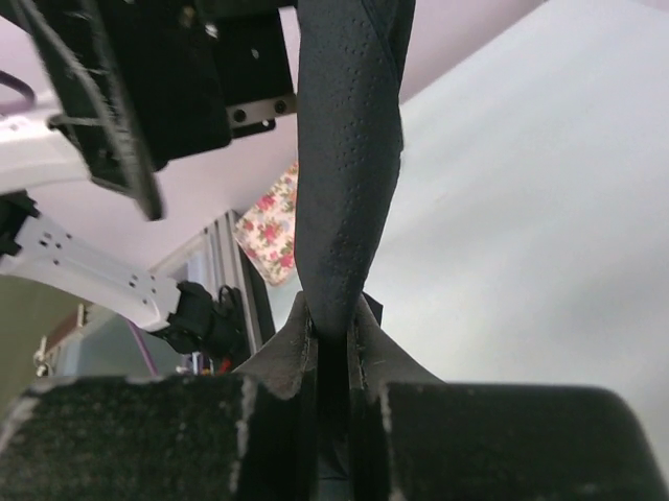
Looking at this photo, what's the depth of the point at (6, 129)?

28.1 cm.

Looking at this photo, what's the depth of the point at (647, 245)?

41.9 cm.

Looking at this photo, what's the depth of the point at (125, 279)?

50.1 cm.

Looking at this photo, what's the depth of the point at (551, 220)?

48.6 cm.

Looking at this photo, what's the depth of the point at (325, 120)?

8.5 cm.

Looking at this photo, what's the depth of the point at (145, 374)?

74.3 cm.

